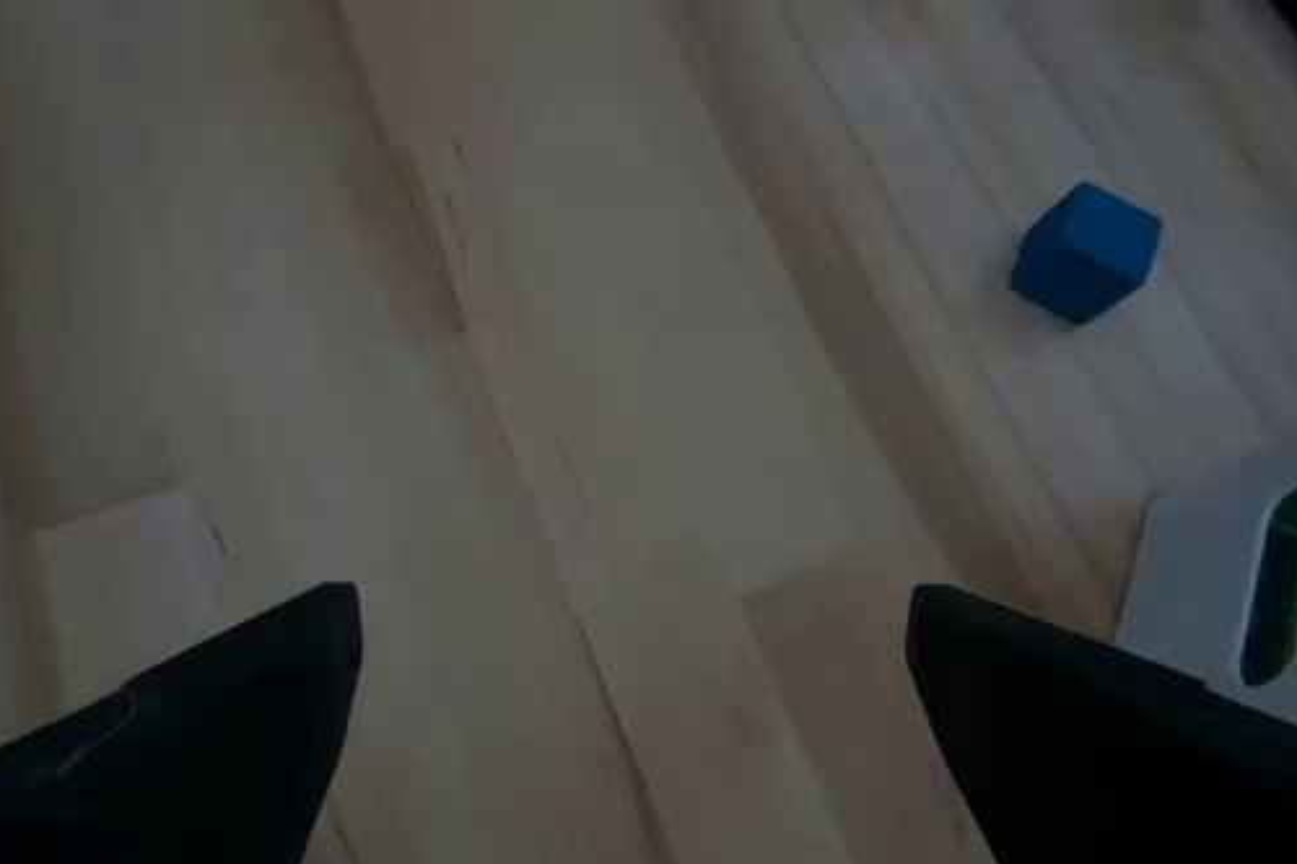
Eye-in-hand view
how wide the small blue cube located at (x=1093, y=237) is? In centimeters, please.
3.9
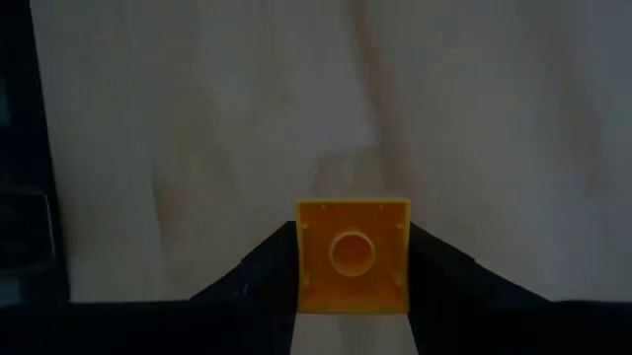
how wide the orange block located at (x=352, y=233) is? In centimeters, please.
3.0
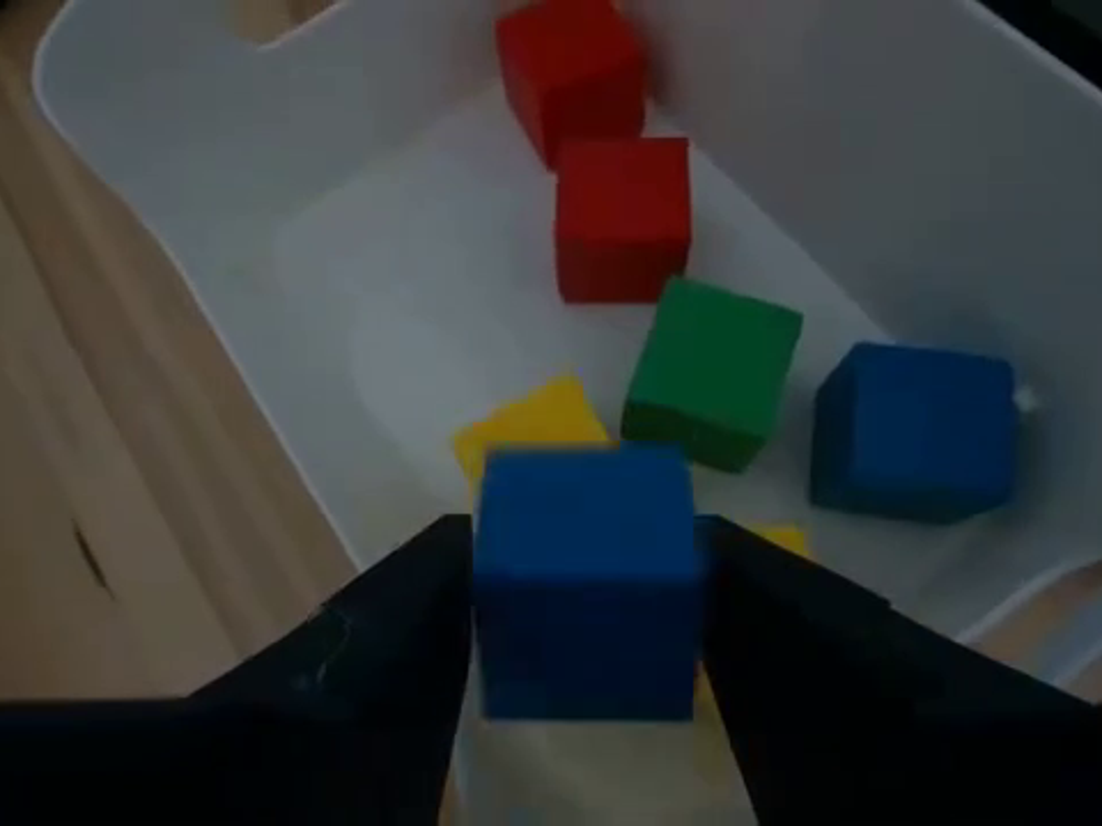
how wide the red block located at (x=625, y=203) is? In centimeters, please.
2.9
